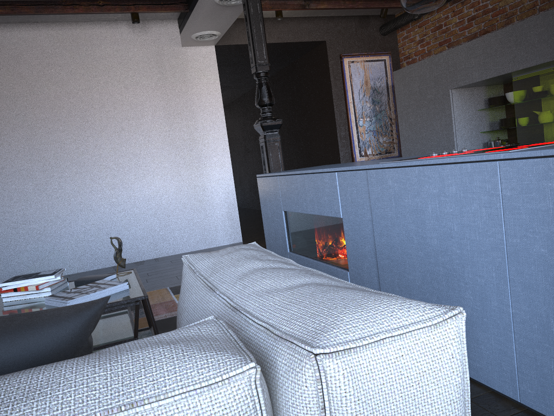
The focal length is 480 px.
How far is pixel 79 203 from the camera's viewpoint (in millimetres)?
5346

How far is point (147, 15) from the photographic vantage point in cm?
536

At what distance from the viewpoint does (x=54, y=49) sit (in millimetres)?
5188

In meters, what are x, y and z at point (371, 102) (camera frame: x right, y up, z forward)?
(1.28, 1.47, 6.52)

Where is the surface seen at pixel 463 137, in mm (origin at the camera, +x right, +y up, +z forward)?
(1940, 765, 4979)

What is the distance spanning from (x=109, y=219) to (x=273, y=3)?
3.04m

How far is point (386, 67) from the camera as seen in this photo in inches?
259

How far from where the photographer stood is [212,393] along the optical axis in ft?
2.01

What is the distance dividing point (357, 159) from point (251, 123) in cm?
374

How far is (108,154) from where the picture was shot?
17.8ft

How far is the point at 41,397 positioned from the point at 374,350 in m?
0.44

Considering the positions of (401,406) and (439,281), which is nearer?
(401,406)

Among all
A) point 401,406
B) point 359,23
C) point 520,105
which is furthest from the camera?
point 359,23

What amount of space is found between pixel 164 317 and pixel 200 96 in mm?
3343

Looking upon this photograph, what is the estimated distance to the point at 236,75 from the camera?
25.5 ft

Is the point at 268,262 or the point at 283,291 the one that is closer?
the point at 283,291

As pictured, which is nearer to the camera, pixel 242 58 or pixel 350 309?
pixel 350 309

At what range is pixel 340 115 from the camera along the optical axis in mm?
6424

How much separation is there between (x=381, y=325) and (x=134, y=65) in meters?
5.43

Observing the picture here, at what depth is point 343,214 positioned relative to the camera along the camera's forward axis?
8.36 feet

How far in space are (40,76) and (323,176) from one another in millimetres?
3929

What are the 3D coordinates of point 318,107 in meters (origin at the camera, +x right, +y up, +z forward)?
(0.59, 1.47, 6.80)

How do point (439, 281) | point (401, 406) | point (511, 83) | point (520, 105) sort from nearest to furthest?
point (401, 406) → point (439, 281) → point (520, 105) → point (511, 83)
